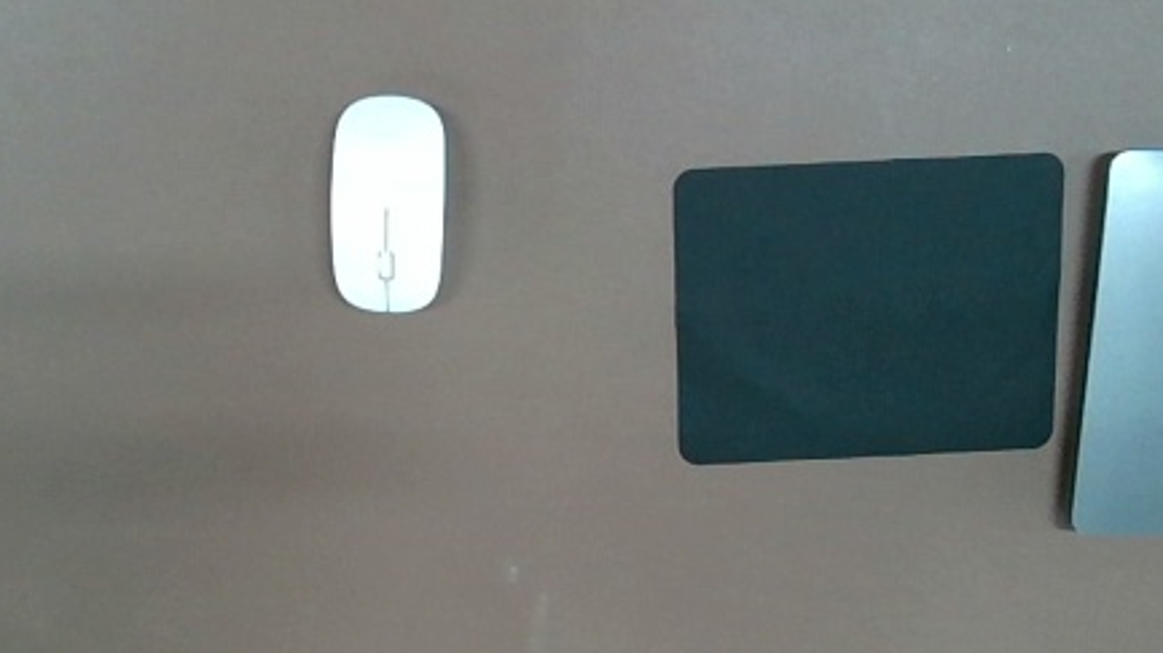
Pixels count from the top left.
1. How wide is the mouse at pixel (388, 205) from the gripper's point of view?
6.0cm, roughly.
